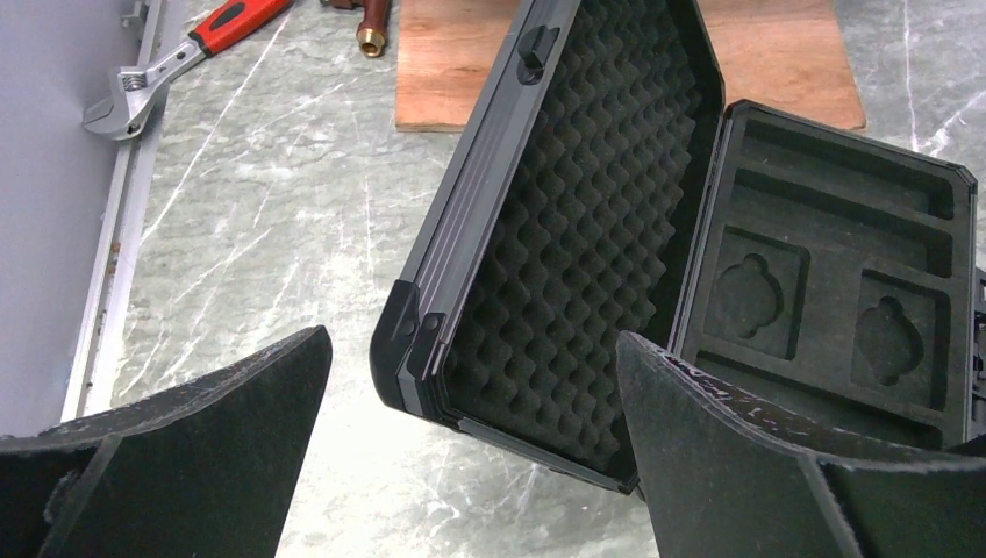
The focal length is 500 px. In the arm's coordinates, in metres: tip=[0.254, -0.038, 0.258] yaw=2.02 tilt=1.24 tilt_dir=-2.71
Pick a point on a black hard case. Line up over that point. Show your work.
Black hard case: pixel (820, 215)
Spot straight below the gripper: (466, 383)
Error right in the image ≈ 0.287 m
Error up in the image ≈ 0.162 m
Image right, in the arm's axes = (cos(yaw), sin(yaw)) = (cos(2.02), sin(2.02)) = (-0.434, 0.901)
Image up, in the arm's axes = (-sin(yaw), cos(yaw)) = (-0.901, -0.434)
Move = error right × image right + error up × image up = 0.287 × (-0.434, 0.901) + 0.162 × (-0.901, -0.434) = (-0.271, 0.188) m
Goal = tip + move = (0.254, -0.038) + (-0.271, 0.188) = (-0.017, 0.150) m
Distance to move = √((-0.271)² + 0.188²) = 0.330 m
Already lined up (within 0.02 m)? 0.330 ≥ 0.02, so no
